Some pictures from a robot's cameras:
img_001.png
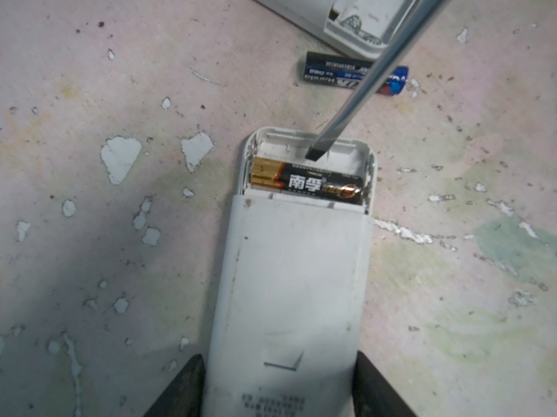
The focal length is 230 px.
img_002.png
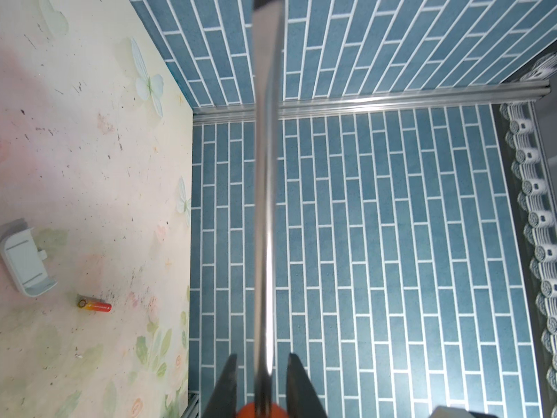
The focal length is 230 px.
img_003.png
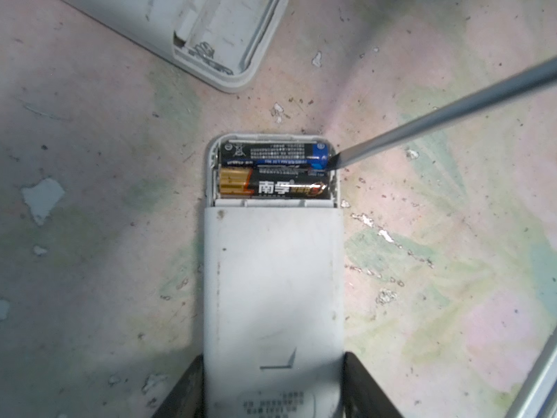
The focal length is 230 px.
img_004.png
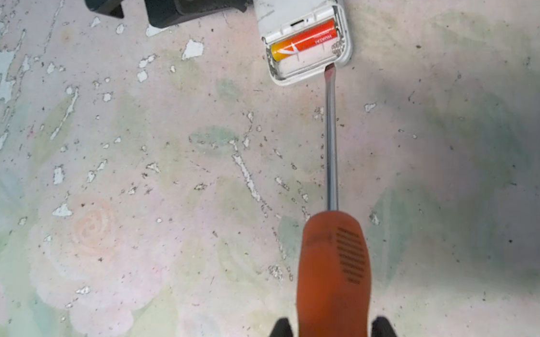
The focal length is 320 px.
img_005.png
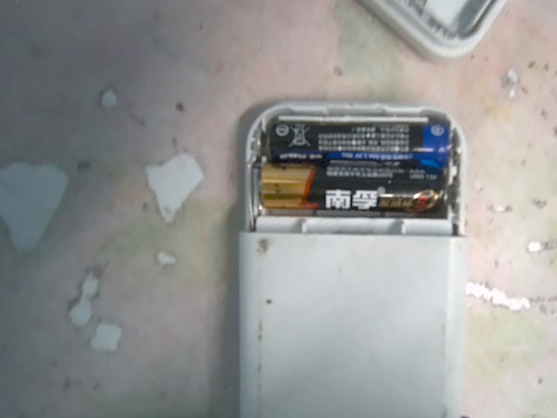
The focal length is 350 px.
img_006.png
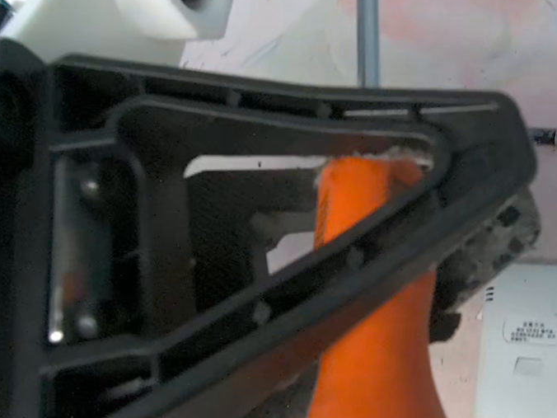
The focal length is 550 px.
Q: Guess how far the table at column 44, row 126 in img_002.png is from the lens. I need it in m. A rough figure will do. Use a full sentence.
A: The table at column 44, row 126 in img_002.png sits about 0.22m away.
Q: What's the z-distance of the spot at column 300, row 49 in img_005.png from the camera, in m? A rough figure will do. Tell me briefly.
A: 0.10m or so.
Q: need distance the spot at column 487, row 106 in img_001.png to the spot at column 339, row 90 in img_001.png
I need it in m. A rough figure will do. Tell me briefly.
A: That's roughly 0.06m.
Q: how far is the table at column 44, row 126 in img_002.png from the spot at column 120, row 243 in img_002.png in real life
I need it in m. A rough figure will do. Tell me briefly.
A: Around 0.16m, point to point.
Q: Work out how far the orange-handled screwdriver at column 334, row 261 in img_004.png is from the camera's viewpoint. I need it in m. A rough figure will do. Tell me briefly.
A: Its depth is about 0.08m.
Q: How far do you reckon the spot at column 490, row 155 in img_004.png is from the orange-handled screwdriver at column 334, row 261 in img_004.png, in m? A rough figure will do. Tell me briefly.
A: Just about 0.13m.
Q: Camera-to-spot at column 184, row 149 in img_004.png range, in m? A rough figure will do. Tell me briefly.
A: It's 0.23m away.
